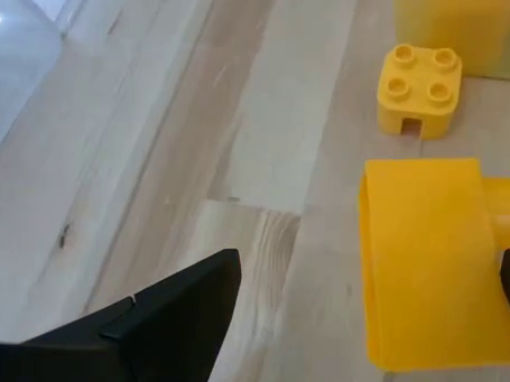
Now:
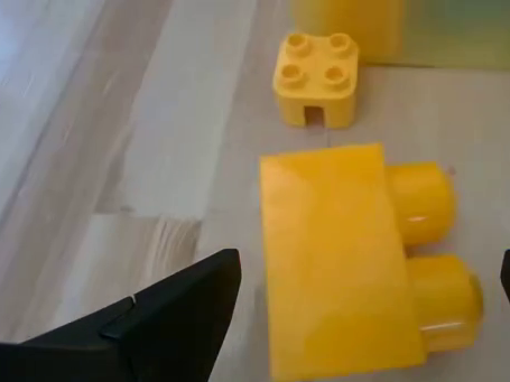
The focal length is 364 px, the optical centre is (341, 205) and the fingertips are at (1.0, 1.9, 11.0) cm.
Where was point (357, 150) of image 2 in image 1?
[455, 163]
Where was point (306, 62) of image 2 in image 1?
[411, 75]
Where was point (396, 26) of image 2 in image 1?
[503, 42]
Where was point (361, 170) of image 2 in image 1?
[457, 182]
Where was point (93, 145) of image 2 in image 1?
[205, 134]
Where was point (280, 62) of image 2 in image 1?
[386, 73]
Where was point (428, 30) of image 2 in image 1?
out of view
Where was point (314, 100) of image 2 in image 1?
[415, 113]
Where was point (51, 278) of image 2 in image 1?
[170, 254]
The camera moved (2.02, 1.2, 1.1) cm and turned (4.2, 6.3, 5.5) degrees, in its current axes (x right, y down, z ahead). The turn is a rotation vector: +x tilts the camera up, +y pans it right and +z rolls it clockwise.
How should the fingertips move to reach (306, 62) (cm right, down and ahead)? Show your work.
In image 1: (411, 75)
Lens distortion: small
Without the rotation = (411, 75) rotated by (-4.2, -6.3, -5.5) degrees = (358, 102)
Shift in x = 358 − 306 = 52 px
Pixels from centre = 358 − 341 = 17 px
Depth = (focal length × move right − pixels from centre × move ahead) / shift = (364 × 2.02 − 17 × 1.1) / 52 = (735.28 − 18.7) / 52 = 716.58 / 52 = 13.8 cm
Right of the camera = (x − centre x) × depth / focal length = (306 − 341) × 13.8 / 364 = -1.3 cm
Down from the camera = (y − centre y) × depth / focal length = (62 − 205) × 13.8 / 364 = -5.4 cm
From the fingertips = (right, down, depth) − fingertips = (-1.3, -5.4, 13.8) − (1.0, 1.9, 11.0) = (-2.3, -7.3, 2.8) cm
If I closed now, would that point be between the fingertips? no
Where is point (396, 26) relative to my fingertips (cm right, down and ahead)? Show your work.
In image 1: (503, 42)
Lens distortion: small
Without the rotation = (503, 42) rotated by (-4.2, -6.3, -5.5) degrees = (439, 67)
Shift in x = 439 − 396 = 43 px
Pixels from centre = 439 − 341 = 98 px
Depth = (focal length × move right − pixels from centre × move ahead) / shift = (364 × 2.02 − 98 × 1.1) / 43 = (735.28 − 107.8) / 43 = 627.48 / 43 = 14.6 cm
Right of the camera = (x − centre x) × depth / focal length = (396 − 341) × 14.6 / 364 = 2.2 cm
Down from the camera = (y − centre y) × depth / focal length = (26 − 205) × 14.6 / 364 = -7.2 cm
From the fingertips = (right, down, depth) − fingertips = (2.2, -7.2, 14.6) − (1.0, 1.9, 11.0) = (1.2, -9.1, 3.6) cm
If I closed now, would that point be between the fingertips? no
